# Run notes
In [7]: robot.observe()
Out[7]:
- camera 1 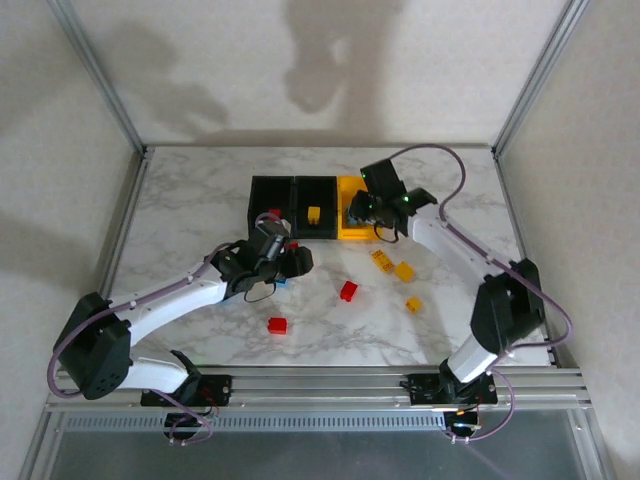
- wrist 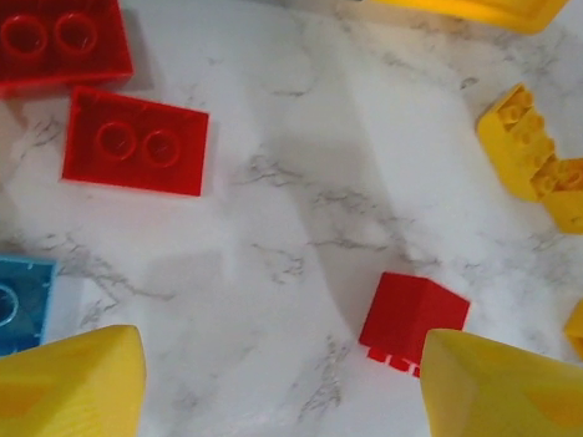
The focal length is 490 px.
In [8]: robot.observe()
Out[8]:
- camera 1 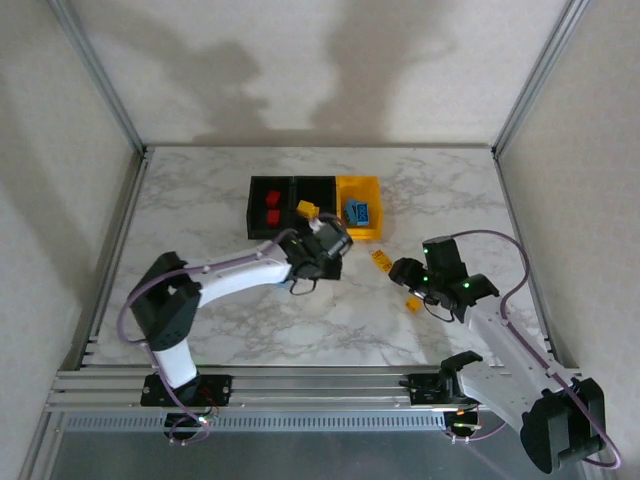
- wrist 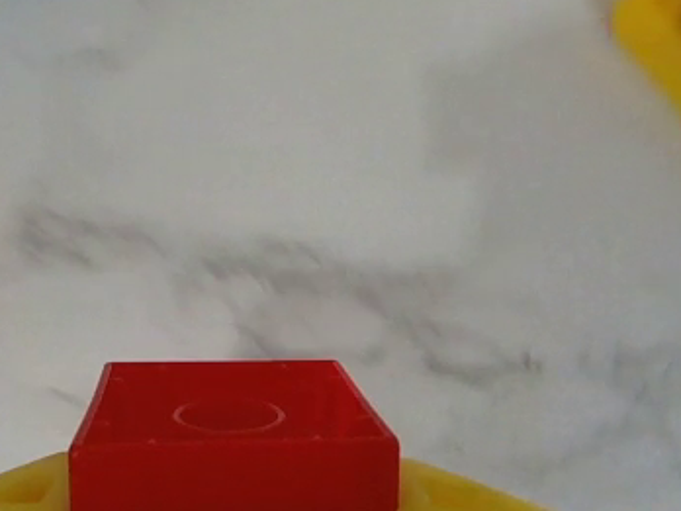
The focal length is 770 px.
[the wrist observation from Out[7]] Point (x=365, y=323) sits 9.6 inches from the camera.
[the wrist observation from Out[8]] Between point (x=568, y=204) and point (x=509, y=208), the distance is 0.6 inches.
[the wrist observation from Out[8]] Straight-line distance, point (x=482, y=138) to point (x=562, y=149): 0.8 inches.
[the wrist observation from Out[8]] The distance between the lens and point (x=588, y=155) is 7.6 inches.
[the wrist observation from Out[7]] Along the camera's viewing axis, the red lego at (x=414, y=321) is 8.7 inches out.
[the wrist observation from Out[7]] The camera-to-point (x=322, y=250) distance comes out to 9.2 inches.
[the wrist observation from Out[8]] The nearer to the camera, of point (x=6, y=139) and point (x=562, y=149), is point (x=6, y=139).
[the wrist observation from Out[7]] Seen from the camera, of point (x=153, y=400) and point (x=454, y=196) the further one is point (x=454, y=196).
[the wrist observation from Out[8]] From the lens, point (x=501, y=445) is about 7.4 inches away.
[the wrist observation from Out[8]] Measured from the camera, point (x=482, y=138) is 7.3 inches away.
